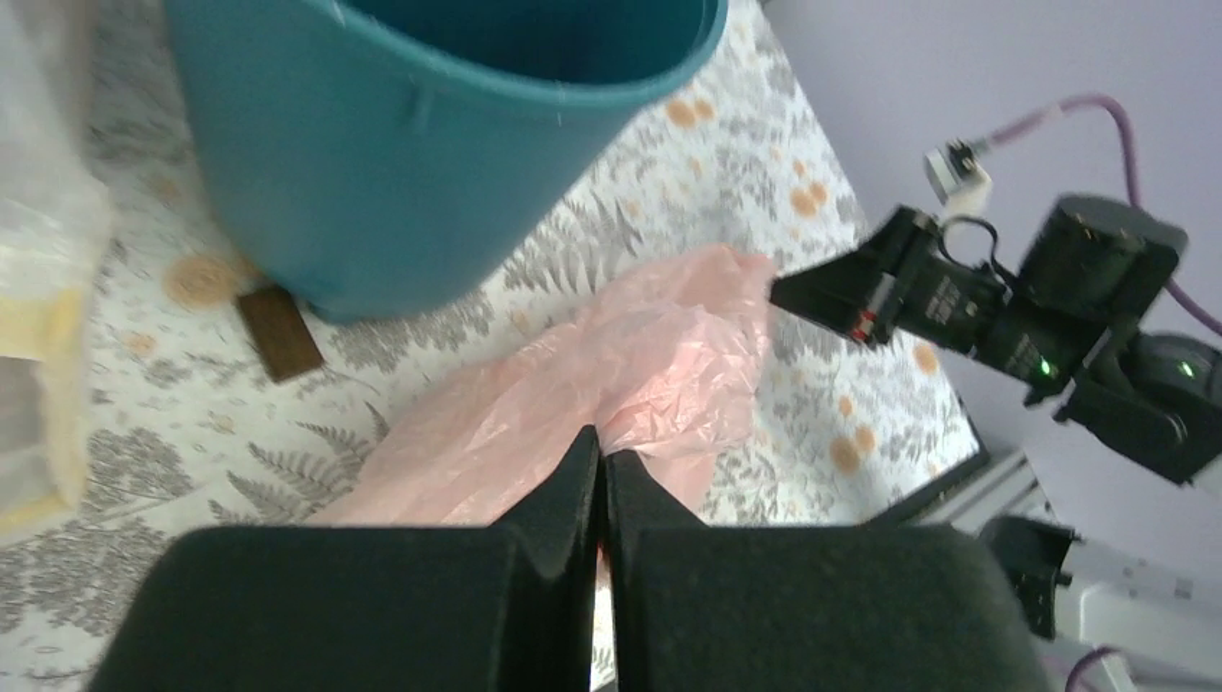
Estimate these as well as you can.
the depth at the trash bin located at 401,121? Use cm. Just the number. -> 22.1
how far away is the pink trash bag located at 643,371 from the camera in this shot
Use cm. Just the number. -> 35.8
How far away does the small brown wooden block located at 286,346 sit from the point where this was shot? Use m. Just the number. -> 0.387
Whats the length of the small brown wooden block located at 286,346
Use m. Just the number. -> 0.060
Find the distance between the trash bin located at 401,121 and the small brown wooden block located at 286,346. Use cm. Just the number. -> 22.5
